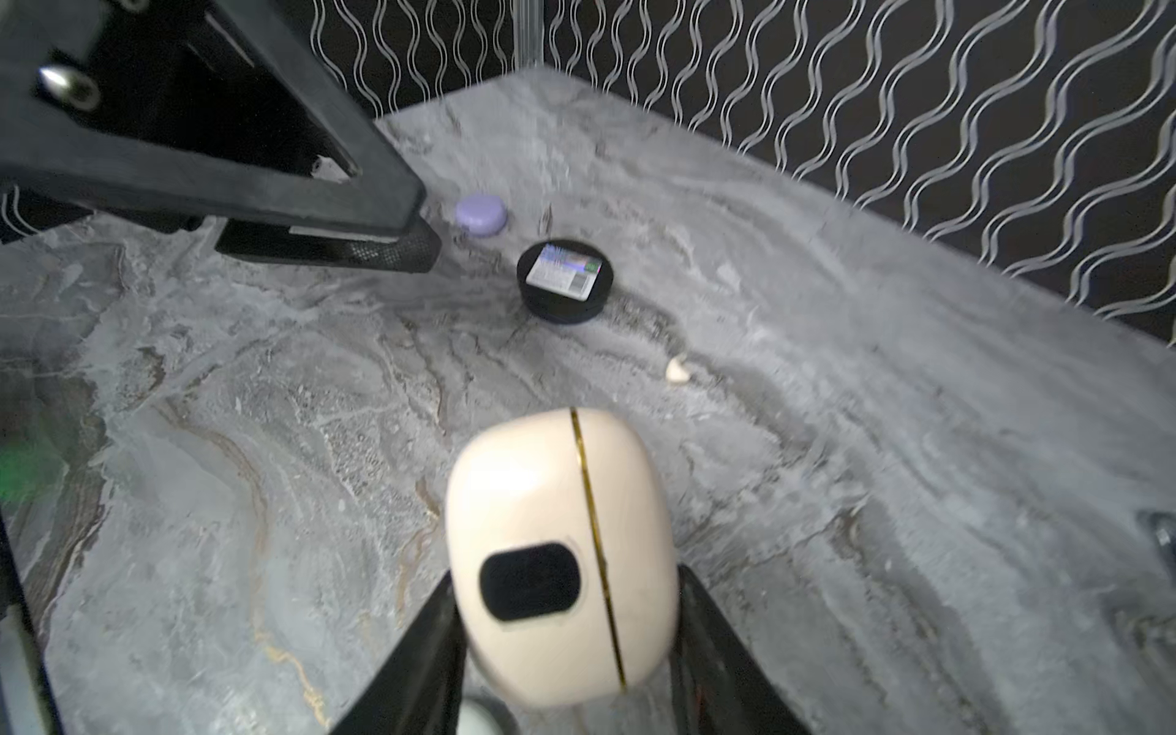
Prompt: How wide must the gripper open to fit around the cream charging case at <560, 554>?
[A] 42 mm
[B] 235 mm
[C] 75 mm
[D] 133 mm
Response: [A]

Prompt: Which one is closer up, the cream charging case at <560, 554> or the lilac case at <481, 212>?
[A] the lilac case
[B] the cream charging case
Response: [B]

